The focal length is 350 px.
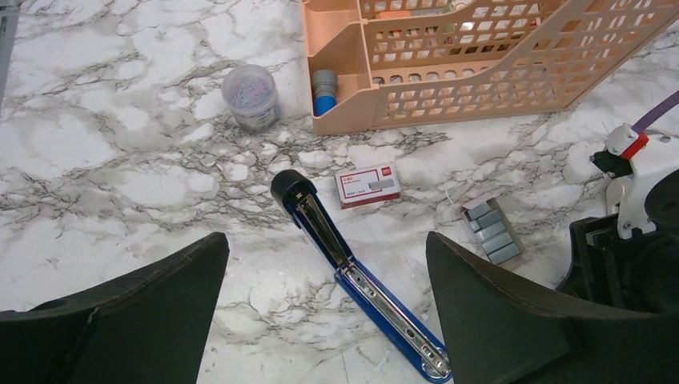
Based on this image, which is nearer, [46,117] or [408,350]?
[408,350]

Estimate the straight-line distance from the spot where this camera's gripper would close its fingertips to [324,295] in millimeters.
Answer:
235

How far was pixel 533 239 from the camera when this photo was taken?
388 millimetres

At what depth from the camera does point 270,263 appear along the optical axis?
1.233ft

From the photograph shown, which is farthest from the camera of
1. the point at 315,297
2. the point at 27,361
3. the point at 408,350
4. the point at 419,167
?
the point at 419,167

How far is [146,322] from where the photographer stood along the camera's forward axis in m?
0.086

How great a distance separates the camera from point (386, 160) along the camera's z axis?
41.2cm

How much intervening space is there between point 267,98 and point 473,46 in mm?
254

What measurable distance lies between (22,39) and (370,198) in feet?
1.657

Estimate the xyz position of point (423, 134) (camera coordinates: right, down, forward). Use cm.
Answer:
(9.8, -7.5, 42.2)

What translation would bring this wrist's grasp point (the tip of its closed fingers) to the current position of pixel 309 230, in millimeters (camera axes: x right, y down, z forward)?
(-19, 8, 130)

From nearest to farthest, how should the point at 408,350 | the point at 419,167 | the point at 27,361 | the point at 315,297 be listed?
the point at 27,361, the point at 408,350, the point at 315,297, the point at 419,167

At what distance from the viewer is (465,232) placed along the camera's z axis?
1.277ft

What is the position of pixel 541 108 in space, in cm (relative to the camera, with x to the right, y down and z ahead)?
(24.3, -10.7, 42.1)

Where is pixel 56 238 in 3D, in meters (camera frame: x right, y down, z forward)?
(-0.318, 0.047, 0.381)

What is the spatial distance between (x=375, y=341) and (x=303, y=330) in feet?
0.249

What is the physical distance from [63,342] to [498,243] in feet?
1.279

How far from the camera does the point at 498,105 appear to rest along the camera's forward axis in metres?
0.402

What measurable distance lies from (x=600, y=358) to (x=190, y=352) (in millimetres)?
108

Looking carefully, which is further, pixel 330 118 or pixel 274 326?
pixel 330 118

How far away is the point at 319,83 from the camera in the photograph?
0.405 meters

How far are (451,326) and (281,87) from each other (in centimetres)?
38.8

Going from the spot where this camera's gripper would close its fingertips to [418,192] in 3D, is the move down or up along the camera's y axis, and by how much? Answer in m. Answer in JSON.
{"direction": "up", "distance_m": 0.023}

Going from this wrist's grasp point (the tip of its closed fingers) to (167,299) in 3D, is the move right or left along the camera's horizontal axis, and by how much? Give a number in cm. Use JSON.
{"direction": "left", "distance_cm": 4.1}

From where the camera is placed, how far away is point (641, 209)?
0.252 metres

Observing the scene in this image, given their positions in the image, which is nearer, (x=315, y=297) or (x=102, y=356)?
(x=102, y=356)

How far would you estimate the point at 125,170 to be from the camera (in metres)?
0.404
